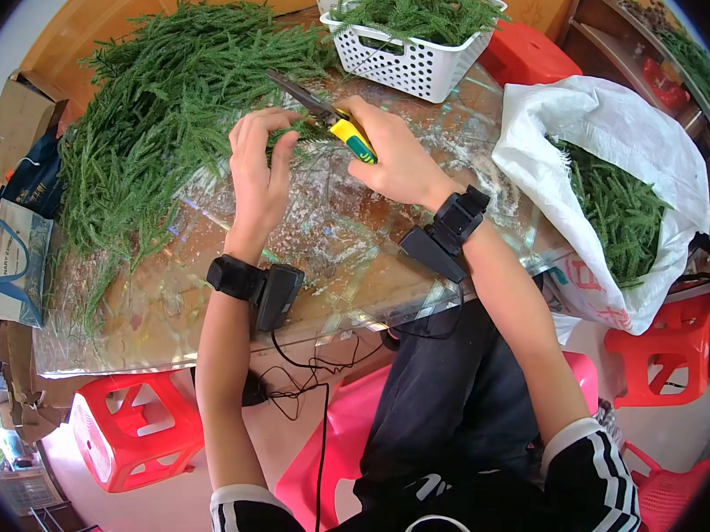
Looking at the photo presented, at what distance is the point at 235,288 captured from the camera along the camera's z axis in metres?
0.24

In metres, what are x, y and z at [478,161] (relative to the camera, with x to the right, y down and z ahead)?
(0.157, -0.131, 0.301)

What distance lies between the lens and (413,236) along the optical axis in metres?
0.25

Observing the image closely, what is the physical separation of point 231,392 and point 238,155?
23.0cm

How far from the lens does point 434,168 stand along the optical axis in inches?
8.66

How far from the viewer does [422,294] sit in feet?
0.95

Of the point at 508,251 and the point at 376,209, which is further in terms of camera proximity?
the point at 376,209

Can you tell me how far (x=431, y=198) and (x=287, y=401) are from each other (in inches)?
30.55

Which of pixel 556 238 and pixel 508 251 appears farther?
pixel 556 238

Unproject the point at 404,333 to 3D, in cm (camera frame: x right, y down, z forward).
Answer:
(8.4, 11.4, 44.2)

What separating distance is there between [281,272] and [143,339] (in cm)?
27.2

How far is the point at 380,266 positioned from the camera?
29.3 cm

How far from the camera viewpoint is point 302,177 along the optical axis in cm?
32.6

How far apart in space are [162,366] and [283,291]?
0.24m

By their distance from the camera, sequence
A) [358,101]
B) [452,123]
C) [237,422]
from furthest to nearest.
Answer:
1. [452,123]
2. [237,422]
3. [358,101]

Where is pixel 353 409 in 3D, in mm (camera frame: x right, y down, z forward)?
(-1, 271, 463)

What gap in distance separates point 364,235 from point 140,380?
2.915ft

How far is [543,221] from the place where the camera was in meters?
0.28

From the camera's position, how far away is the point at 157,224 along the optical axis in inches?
13.32

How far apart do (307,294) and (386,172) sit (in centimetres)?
15.7

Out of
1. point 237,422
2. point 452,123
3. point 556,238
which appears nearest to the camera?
point 237,422

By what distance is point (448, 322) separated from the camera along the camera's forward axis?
0.35 meters

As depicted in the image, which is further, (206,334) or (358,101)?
(206,334)
